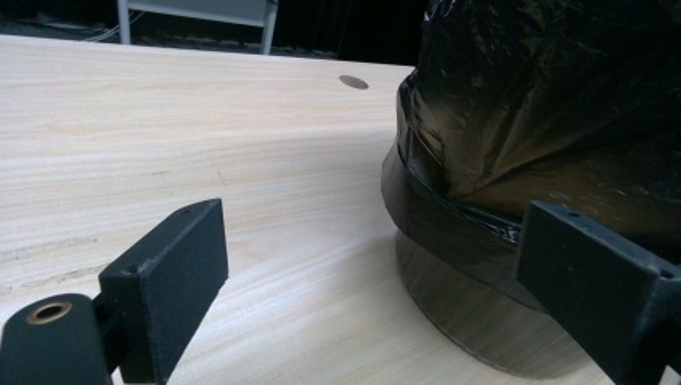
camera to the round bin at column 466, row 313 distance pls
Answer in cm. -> 21.2
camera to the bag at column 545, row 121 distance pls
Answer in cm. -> 14.7
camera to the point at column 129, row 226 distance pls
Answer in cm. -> 23.2
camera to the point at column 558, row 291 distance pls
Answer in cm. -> 8.3
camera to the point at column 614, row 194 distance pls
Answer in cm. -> 13.8
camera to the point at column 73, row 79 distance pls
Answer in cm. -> 34.9
